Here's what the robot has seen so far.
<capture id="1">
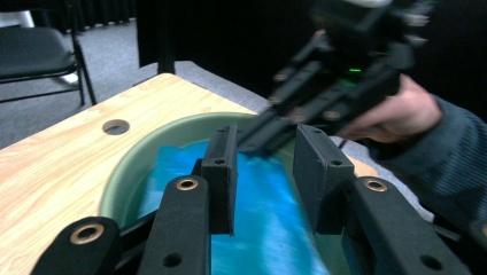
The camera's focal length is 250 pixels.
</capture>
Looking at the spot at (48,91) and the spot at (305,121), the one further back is the spot at (48,91).
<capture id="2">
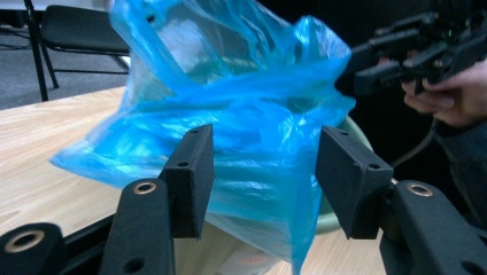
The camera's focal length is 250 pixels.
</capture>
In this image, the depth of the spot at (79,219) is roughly 12 inches.
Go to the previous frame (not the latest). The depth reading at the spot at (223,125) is 11 inches.
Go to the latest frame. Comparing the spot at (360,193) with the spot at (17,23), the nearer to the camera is the spot at (360,193).
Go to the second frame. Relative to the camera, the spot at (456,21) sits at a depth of 9 inches.
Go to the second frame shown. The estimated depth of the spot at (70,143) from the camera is 15 inches.
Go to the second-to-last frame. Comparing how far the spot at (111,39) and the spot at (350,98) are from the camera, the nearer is the spot at (350,98).
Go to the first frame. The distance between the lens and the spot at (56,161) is 16 inches.
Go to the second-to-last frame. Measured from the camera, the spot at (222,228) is 3 inches away.
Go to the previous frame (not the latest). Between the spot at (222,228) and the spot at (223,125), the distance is 8 inches.
